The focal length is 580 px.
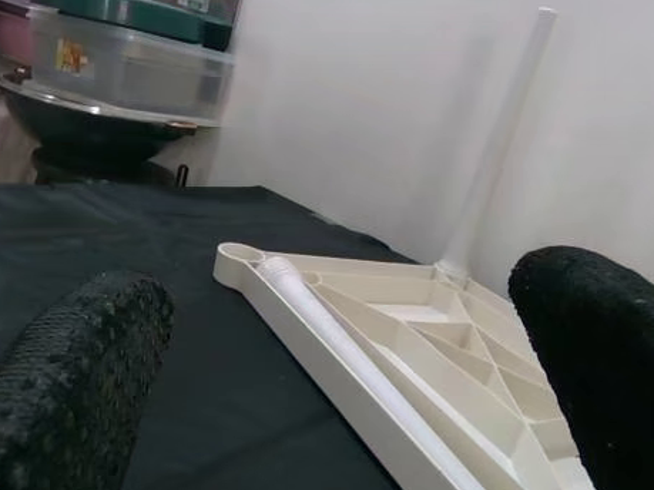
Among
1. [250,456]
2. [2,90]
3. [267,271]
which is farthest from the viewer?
[2,90]

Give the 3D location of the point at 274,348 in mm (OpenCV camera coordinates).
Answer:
(-50, 97, 543)

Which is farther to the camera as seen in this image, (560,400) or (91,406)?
(560,400)

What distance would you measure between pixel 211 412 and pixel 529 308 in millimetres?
356

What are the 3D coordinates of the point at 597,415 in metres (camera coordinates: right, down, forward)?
(0.037, 0.023, 0.081)

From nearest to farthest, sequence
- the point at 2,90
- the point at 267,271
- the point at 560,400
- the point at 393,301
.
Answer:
the point at 560,400 → the point at 267,271 → the point at 393,301 → the point at 2,90

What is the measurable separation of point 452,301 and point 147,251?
15.57 inches

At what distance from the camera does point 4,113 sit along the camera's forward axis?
116.1cm

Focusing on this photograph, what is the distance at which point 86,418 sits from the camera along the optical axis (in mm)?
66

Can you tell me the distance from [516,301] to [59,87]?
114.7 centimetres

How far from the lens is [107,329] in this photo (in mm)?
75

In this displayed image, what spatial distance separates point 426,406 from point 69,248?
412mm

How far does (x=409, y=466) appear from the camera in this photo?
15.68 inches

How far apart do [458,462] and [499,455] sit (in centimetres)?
9.6

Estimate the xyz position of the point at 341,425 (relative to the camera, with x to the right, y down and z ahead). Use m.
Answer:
(0.010, 0.140, 0.451)

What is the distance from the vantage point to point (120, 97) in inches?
40.02

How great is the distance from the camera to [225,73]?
1191mm

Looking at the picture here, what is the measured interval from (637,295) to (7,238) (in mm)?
647

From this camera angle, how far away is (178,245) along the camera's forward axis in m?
0.720

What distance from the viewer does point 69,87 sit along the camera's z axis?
3.457 feet

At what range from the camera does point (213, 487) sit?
345 mm

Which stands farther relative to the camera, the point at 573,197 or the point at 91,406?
the point at 573,197
